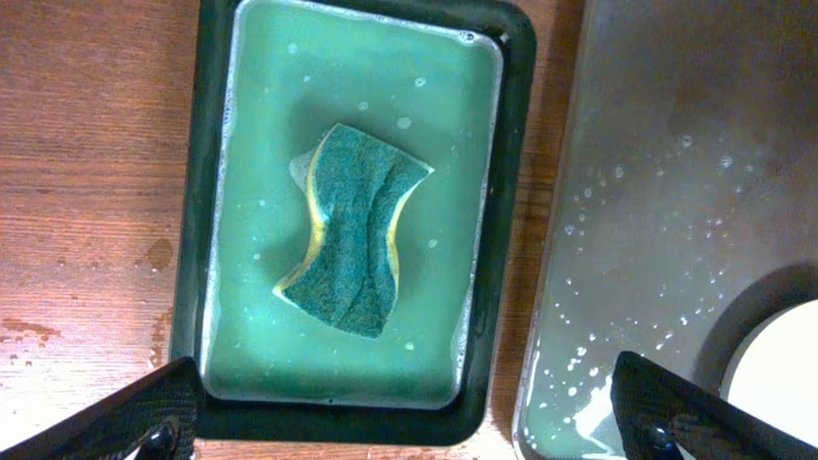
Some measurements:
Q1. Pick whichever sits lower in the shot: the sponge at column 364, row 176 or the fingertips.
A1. the fingertips

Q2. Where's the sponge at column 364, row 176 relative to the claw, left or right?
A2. left

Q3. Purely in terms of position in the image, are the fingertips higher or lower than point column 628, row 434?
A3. higher

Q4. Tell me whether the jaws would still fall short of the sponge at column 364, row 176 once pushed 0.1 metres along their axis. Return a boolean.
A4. true

